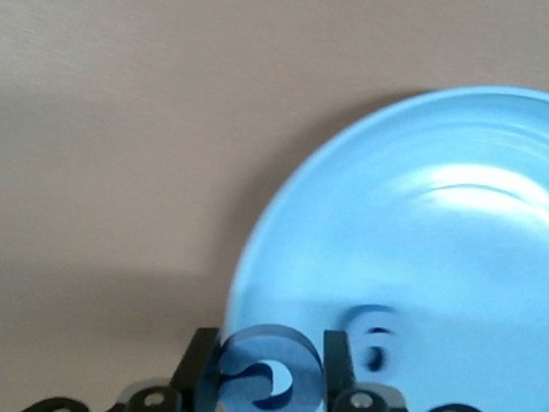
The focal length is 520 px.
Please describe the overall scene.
A glossy light-blue plate-like item, partly out of frame, rests on a plain tan or brownish surface. At the bottom, the black fingers of a gripper are on either side of a curved blue piece resembling a letter or digit. A similar curved blue shape appears against the plate, and shadows fall across the surface on the left.

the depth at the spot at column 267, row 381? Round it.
6 inches

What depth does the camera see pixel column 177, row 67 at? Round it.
7 inches

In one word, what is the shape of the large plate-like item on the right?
Round

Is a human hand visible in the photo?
No, none is visible.

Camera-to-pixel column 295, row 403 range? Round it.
6 inches

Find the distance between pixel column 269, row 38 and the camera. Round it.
7 inches

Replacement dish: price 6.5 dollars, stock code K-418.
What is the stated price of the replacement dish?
6.5 dollars

